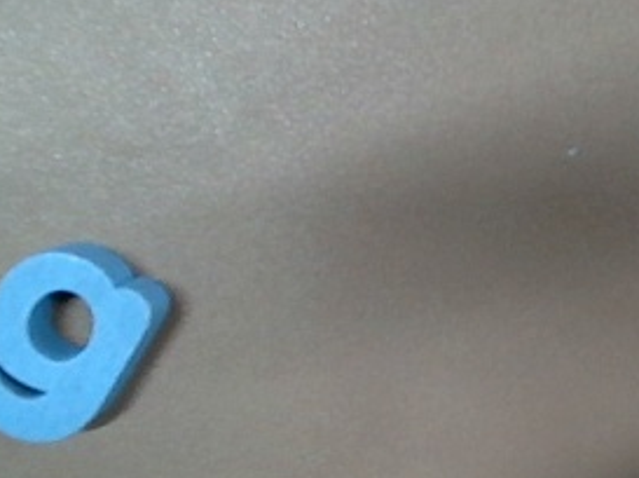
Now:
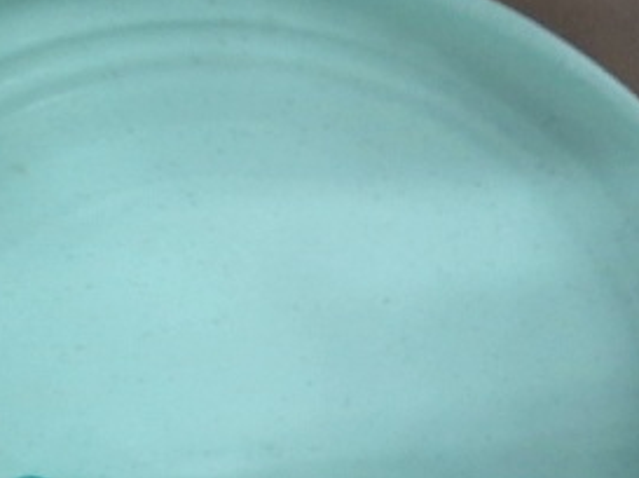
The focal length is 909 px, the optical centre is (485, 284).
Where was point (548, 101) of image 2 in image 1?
out of view
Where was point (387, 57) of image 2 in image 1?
out of view
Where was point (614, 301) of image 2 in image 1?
out of view
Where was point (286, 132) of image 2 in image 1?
out of view
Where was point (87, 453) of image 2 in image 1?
out of view
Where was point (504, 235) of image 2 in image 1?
out of view
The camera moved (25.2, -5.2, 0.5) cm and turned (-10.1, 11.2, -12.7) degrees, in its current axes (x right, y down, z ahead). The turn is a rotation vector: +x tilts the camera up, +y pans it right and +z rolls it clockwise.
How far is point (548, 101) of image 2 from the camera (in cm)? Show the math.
Same point in image 1: out of view, so can't triangulate
Estimated depth ≈ 13.6 cm
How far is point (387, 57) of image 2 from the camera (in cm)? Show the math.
Same point in image 1: out of view, so can't triangulate
Estimated depth ≈ 13.8 cm
